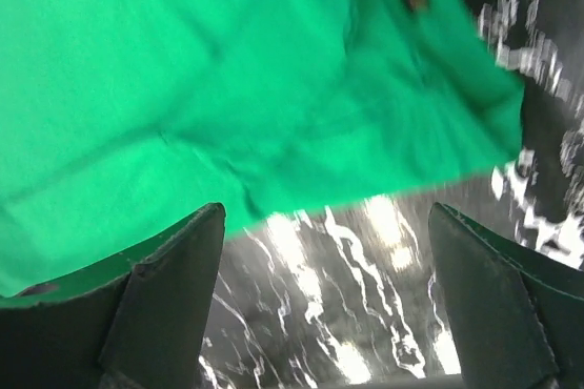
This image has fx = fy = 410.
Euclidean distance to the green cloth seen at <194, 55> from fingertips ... 19.7 cm
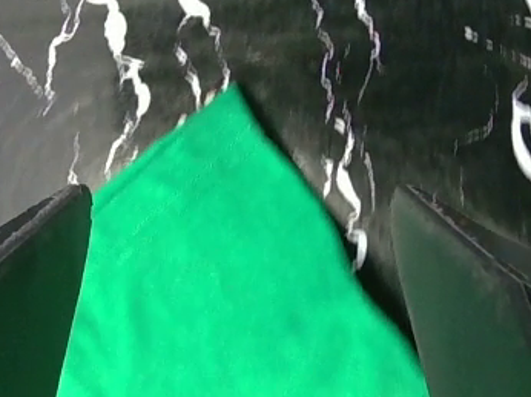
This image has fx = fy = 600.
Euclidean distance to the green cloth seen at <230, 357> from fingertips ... 9.1 cm
